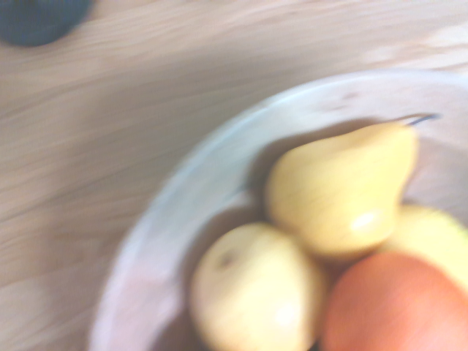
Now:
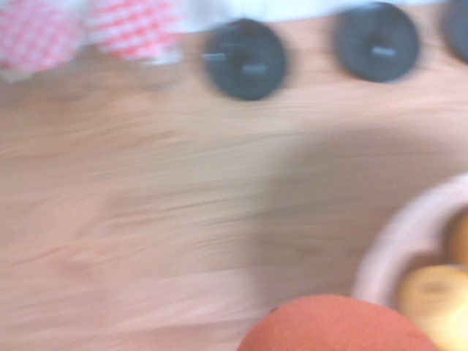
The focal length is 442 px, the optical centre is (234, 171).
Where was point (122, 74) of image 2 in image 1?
out of view
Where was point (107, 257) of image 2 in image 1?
out of view
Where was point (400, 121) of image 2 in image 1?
[232, 39]
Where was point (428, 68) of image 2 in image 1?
out of view
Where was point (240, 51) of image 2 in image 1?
out of view
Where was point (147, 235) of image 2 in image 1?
out of view
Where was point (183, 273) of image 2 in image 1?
out of view
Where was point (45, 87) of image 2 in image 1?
out of view
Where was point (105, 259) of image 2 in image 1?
out of view
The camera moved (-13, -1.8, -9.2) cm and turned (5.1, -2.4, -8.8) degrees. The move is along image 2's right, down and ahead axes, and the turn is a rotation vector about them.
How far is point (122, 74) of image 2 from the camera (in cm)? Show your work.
Same point in image 1: out of view, so can't triangulate
Depth by eye ≈ 42.6 cm
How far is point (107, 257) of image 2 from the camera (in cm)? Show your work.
Same point in image 1: out of view, so can't triangulate
Depth by eye ≈ 41.0 cm
